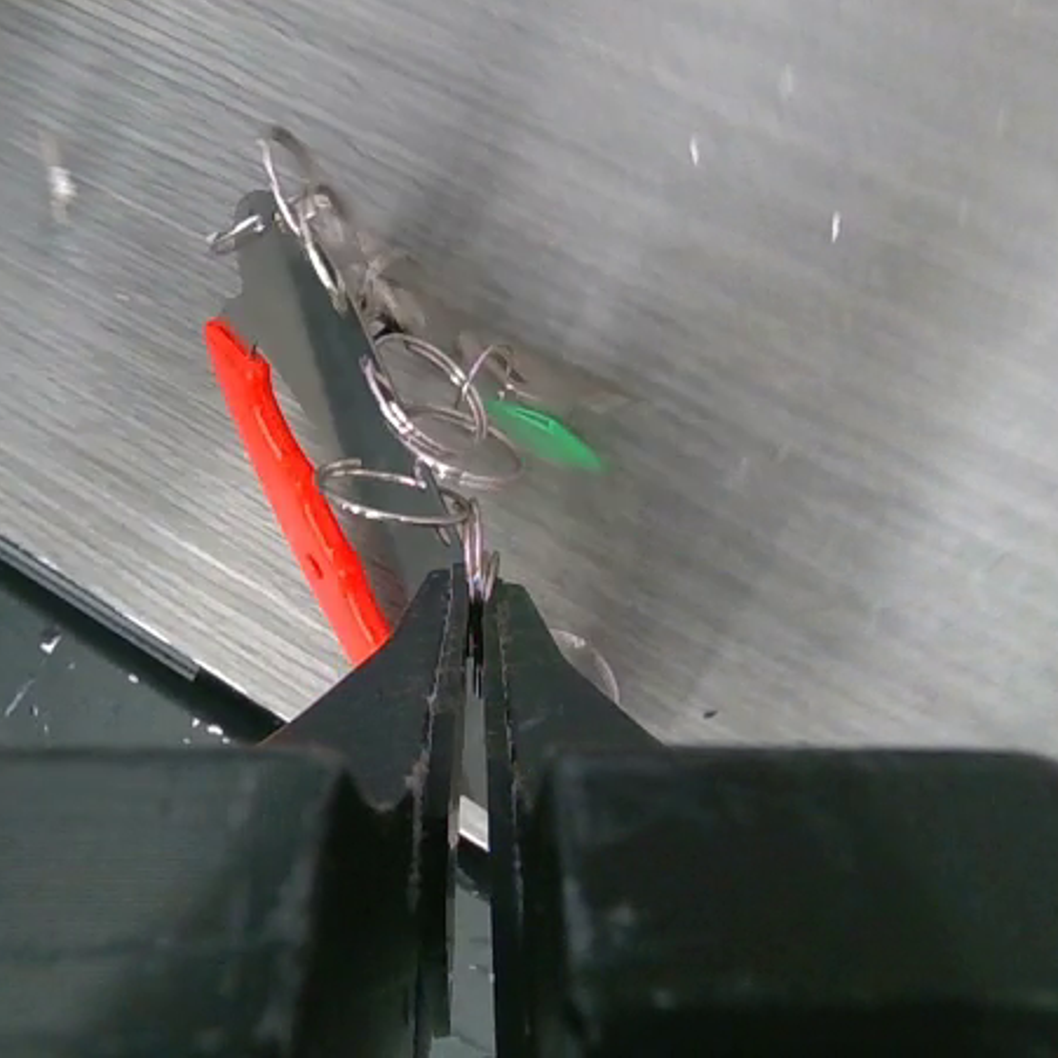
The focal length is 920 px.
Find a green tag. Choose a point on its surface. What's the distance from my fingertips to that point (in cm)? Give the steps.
Where the fingertips would meet: at (474, 605), depth ≈ 14.9 cm
Green tag: at (531, 430), depth ≈ 21.8 cm
Ahead = object depth − fingertip depth = 21.8 − 14.9 = 6.9 cm
Right of the fingertips ≈ 1.2 cm
Down from the fingertips ≈ -3.3 cm
Distance = √(ahead² + right² + down²) = √(6.9² + 1.2² + (-3.3)²) = 7.7 cm
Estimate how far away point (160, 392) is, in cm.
24.5
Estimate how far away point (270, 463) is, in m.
0.22
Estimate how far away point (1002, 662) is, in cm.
19.7
